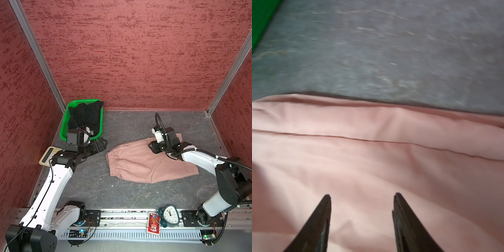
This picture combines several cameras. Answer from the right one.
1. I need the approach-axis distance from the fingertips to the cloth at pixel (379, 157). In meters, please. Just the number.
0.072
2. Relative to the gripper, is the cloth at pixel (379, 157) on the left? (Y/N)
N
